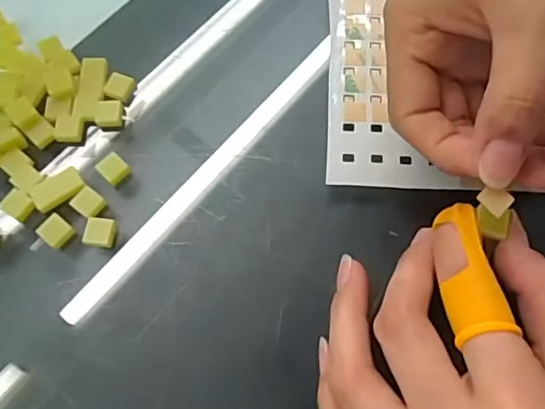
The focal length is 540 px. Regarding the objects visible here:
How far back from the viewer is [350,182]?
223 mm

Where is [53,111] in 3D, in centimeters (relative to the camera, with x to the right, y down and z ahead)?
(-9.7, -4.2, 23.8)

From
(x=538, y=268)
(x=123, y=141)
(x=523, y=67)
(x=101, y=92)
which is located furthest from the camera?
(x=123, y=141)

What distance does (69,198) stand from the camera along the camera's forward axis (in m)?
0.223

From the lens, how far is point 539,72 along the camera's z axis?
0.159 metres

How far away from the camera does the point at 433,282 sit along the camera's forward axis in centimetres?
18.4

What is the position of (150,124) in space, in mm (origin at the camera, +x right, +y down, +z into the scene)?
(-229, -152, 1012)

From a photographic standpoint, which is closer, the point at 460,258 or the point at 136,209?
the point at 460,258

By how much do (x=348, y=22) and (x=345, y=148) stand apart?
0.218 feet

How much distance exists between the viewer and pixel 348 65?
243mm

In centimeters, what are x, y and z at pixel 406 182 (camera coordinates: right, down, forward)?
(5.6, -1.0, 22.2)

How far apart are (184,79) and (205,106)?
0.224 feet

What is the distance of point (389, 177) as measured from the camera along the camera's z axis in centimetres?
22.3

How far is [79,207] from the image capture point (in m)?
0.219

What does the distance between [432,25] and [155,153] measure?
88.0cm

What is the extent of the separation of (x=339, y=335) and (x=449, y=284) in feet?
0.129

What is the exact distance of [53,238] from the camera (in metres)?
0.216

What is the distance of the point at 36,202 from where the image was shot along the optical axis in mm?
220

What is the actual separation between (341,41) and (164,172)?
2.653ft

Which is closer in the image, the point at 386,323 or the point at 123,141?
the point at 386,323

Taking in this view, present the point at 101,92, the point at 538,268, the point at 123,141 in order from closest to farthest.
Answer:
the point at 538,268
the point at 101,92
the point at 123,141

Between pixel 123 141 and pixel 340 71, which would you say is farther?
pixel 123 141

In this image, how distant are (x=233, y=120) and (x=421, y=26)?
91.9 centimetres
